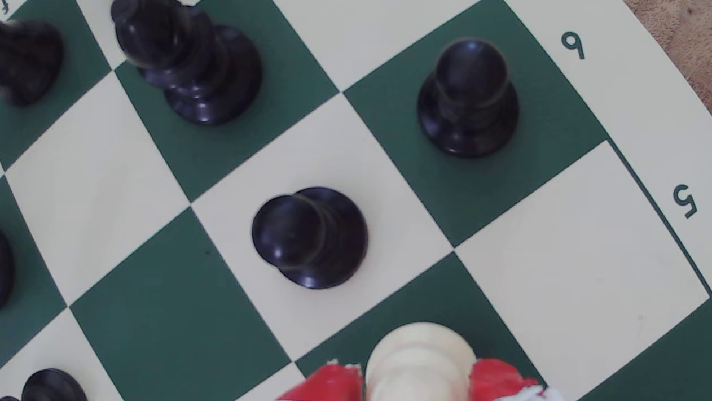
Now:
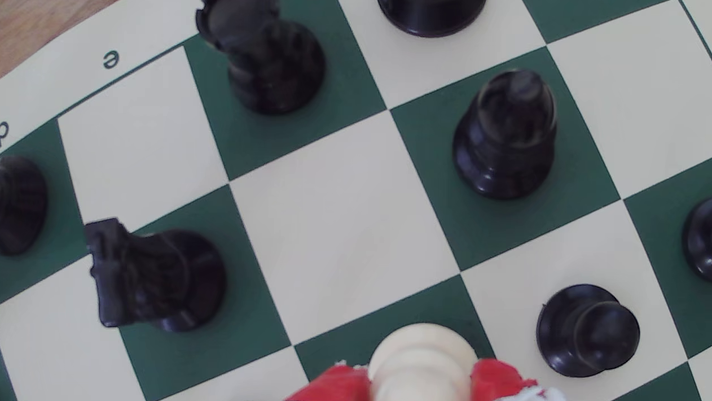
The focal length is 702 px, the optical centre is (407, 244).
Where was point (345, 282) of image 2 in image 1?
[98, 239]
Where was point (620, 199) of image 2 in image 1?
[339, 92]
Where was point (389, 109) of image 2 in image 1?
[114, 68]
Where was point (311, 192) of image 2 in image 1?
[62, 164]
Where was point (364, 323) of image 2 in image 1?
[118, 273]
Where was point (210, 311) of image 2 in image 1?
[6, 292]
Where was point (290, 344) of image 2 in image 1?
[66, 307]
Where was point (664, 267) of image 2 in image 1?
[403, 152]
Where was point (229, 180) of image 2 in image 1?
[4, 171]
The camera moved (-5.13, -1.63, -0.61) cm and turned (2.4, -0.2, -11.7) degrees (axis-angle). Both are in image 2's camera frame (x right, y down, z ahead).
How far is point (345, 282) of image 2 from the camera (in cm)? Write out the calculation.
Match in image 1: (98, 239)
Lens distortion: too large to triangulate
Depth by eye ≈ 14.1 cm
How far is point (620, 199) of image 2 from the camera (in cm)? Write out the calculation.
Match in image 1: (339, 92)
Lens distortion: too large to triangulate
Depth by eye ≈ 14.0 cm
